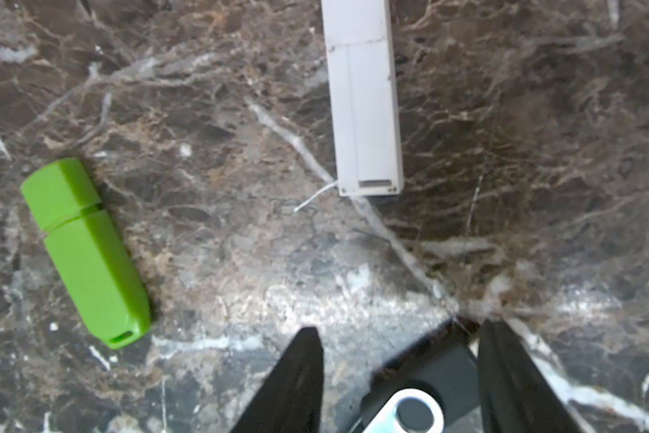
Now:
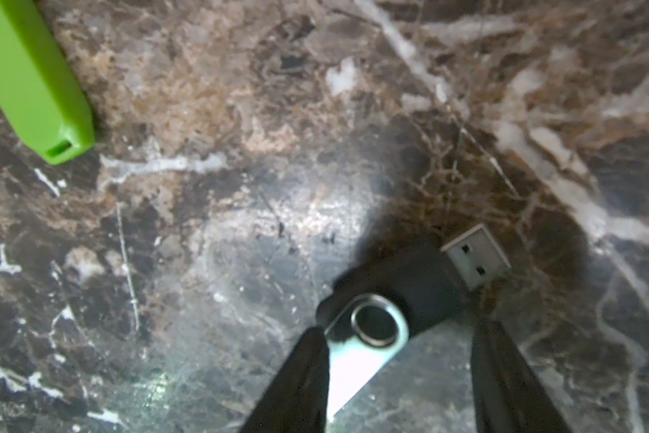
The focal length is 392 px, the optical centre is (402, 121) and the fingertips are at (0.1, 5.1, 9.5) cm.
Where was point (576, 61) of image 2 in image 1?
[534, 271]
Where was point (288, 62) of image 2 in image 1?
[317, 265]
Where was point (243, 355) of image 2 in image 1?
out of view
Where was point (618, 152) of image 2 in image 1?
[571, 337]
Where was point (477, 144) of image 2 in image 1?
[465, 329]
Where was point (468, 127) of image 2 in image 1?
[459, 317]
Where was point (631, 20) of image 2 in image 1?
[570, 244]
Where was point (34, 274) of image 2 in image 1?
out of view
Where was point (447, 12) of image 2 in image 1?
[439, 234]
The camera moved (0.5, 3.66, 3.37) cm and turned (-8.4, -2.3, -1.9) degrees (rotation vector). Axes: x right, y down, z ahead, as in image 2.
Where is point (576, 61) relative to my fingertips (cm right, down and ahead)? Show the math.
Same point in image 1: (534, 271)
Lens distortion: small, but non-square pixels can throw off triangulation
Estimated depth ≈ 8.3 cm
Right of the camera = (x - centre x) × depth / focal length = (576 - 402) × 8.3 / 392 = 3.7 cm
Down from the camera = (y - centre y) × depth / focal length = (61 - 121) × 8.3 / 392 = -1.3 cm
Offset = (right, down, depth) - fingertips = (3.7, -1.3, 8.3) - (0.1, 5.1, 9.5) = (3.6, -6.4, -1.2) cm
Would the fingertips close on that exact spot? no
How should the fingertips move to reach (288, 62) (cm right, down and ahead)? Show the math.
Same point in image 1: (317, 265)
Lens distortion: small, but non-square pixels can throw off triangulation
Estimated depth ≈ 9.7 cm
Right of the camera = (x - centre x) × depth / focal length = (288 - 402) × 9.7 / 392 = -2.8 cm
Down from the camera = (y - centre y) × depth / focal length = (62 - 121) × 9.7 / 392 = -1.5 cm
Offset = (right, down, depth) - fingertips = (-2.8, -1.5, 9.7) - (0.1, 5.1, 9.5) = (-2.9, -6.6, 0.2) cm
Would the fingertips close on that exact spot? no
